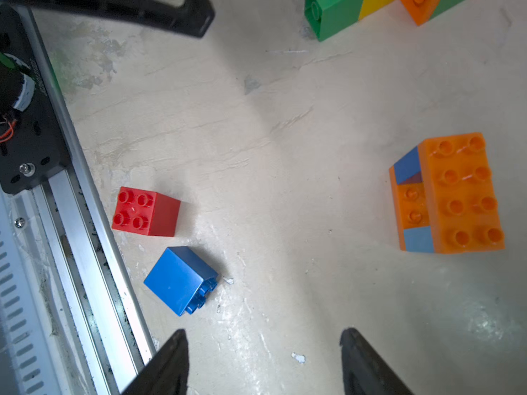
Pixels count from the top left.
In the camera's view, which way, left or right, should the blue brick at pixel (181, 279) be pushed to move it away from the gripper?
left

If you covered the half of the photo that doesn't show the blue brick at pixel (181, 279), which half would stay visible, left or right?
left

